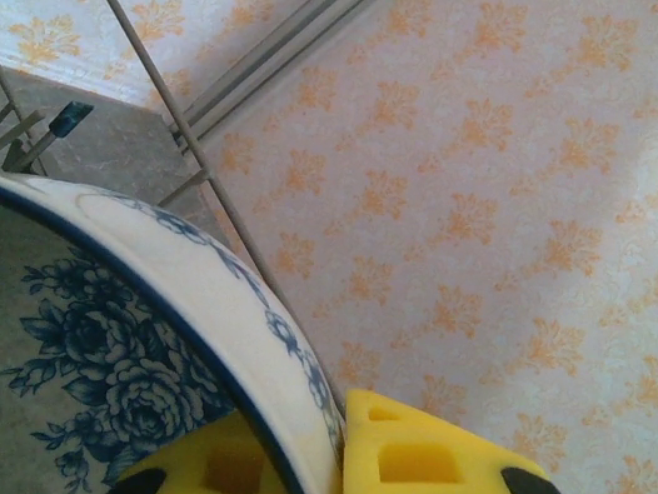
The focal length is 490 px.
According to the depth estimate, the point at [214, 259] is 7.5 centimetres from the camera.
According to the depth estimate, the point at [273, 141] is 56.5 centimetres from the camera.
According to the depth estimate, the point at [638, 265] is 43.2 centimetres from the camera.
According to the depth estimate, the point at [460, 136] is 48.5 centimetres from the camera.
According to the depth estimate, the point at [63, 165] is 37.9 centimetres from the camera.
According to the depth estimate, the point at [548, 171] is 45.6 centimetres from the camera.
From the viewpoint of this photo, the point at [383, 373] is 52.6 centimetres away.
